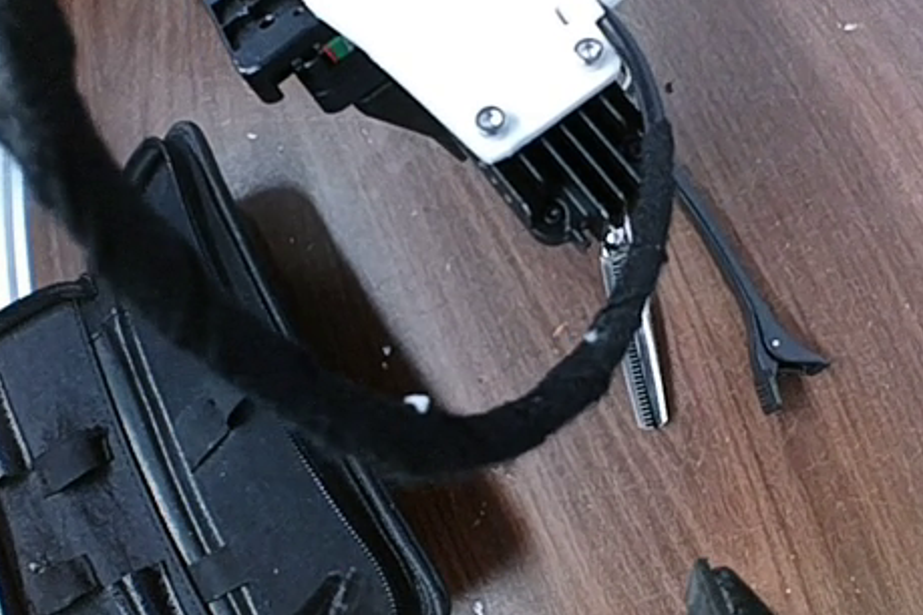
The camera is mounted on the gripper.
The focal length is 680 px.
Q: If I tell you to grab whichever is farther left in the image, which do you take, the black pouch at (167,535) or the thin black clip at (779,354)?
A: The black pouch.
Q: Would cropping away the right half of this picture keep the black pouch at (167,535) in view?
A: Yes.
